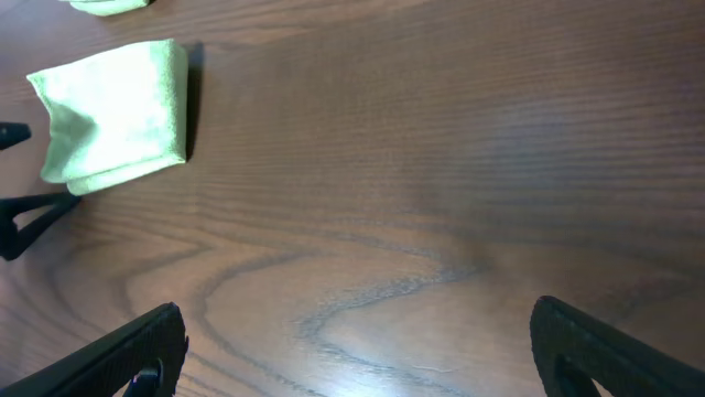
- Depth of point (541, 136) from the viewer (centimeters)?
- 18.8cm, roughly.
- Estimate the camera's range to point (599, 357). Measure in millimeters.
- It's roughly 69mm from the lens.
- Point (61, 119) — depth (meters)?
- 0.335m or so.
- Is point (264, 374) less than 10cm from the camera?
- No
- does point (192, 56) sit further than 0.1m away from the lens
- Yes
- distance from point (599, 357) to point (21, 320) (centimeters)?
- Best guess: 47.1cm.
